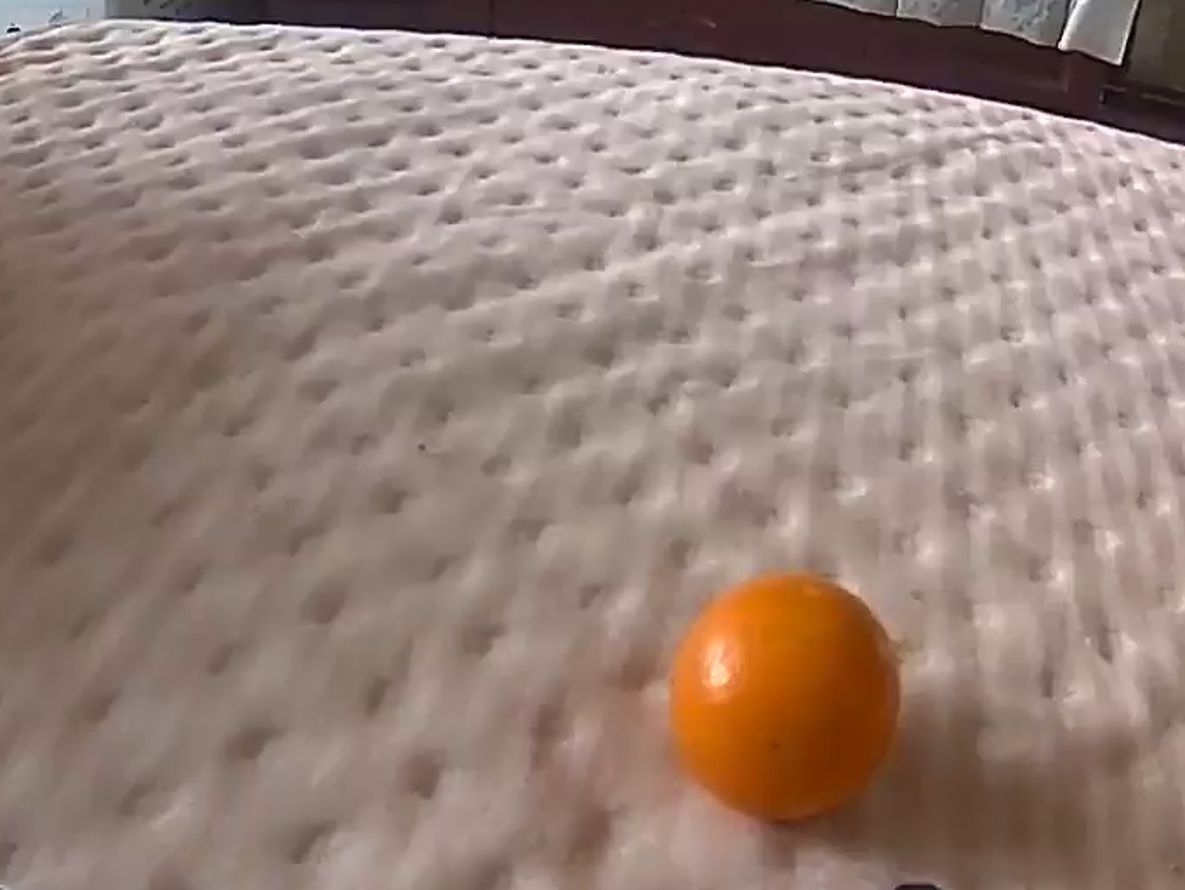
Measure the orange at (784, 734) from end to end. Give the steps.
Actual size: about 3.3 cm
Edge pixels: (784, 572), (784, 824)
Size in pixels = 824 - 572 = 252 px
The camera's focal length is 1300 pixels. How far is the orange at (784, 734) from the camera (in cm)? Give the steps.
Depth = focal length * actual size / size in pixels = 1300 * 3.3 / 252 = 17.0 cm
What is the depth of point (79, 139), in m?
0.373
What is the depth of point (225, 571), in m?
0.215
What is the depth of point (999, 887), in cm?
16.3
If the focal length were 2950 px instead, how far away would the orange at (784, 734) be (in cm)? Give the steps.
Depth = focal length * actual size / size in pixels = 2950 * 3.3 / 252 = 38.6 cm
